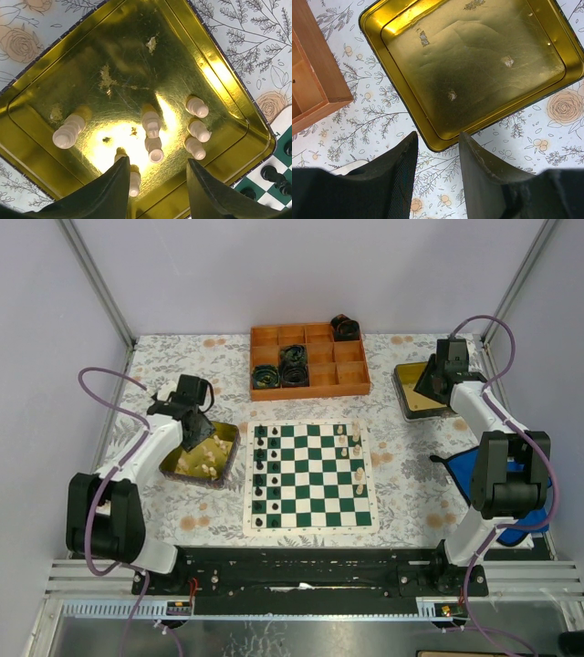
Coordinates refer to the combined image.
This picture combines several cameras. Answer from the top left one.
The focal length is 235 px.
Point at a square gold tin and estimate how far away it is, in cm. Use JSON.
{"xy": [94, 70], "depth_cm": 20.2}
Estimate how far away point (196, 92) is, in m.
0.220
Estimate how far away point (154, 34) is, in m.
0.199
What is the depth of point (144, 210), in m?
0.242
